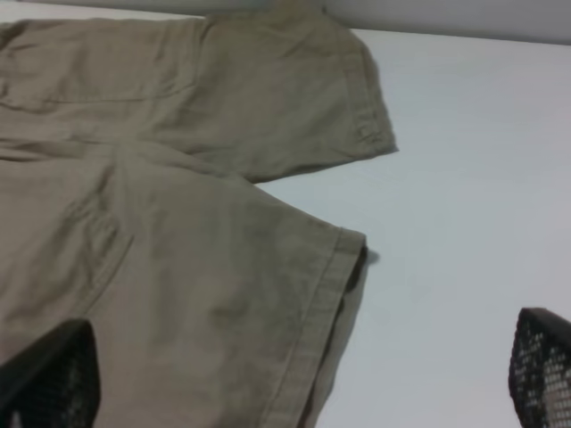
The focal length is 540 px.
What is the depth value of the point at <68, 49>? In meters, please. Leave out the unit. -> 0.590
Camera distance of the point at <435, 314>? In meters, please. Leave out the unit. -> 0.405
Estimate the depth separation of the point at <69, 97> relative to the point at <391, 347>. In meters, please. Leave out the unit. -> 0.156
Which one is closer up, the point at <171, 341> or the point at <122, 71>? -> point at <171, 341>
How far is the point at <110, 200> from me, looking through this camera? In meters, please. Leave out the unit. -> 0.463
